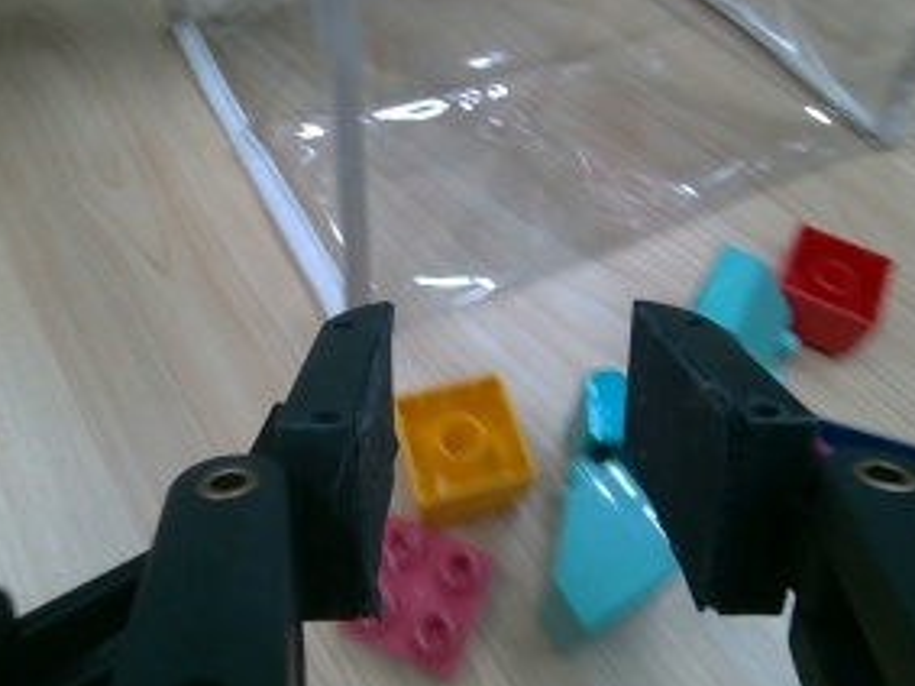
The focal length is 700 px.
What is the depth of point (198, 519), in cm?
6.4
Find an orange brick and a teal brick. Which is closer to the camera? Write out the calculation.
Orange brick: at (463, 441), depth ≈ 19.1 cm
Teal brick: at (606, 545), depth ≈ 16.1 cm
Comparison: 16.1 < 19.1
Closer to the camera: teal brick
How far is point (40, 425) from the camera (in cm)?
20.6
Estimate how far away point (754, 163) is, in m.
0.285
